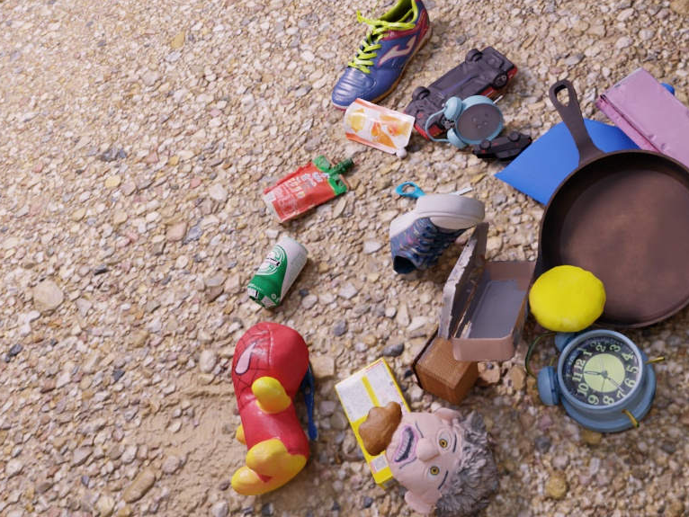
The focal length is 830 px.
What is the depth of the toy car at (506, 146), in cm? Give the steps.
Edge pixels: (476, 156), (532, 139)
Actual span: about 8.7 cm
Apparent span = sqrt((532 - 476)^2 + (156 - 139)^2) = 59 px
Distance = focal length * actual span / apparent span = 830 * 8.7 / 59 = 122.4 cm
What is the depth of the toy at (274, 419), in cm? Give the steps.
Edge pixels: (270, 321), (269, 491)
Actual span: about 21.8 cm
Apparent span = sqrt((270 - 269)^2 + (491 - 321)^2) = 170 px
Distance = focal length * actual span / apparent span = 830 * 21.8 / 170 = 106.4 cm
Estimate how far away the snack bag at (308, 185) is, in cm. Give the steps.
Edge pixels: (267, 207), (353, 163)
Actual span: about 15.2 cm
Apparent span = sqrt((353 - 267)^2 + (207 - 163)^2) = 97 px
Distance = focal length * actual span / apparent span = 830 * 15.2 / 97 = 130.1 cm
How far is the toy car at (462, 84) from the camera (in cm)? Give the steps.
Edge pixels: (414, 127), (510, 60)
Actual span: about 18.7 cm
Apparent span = sqrt((510 - 414)^2 + (127 - 60)^2) = 117 px
Distance = focal length * actual span / apparent span = 830 * 18.7 / 117 = 132.7 cm
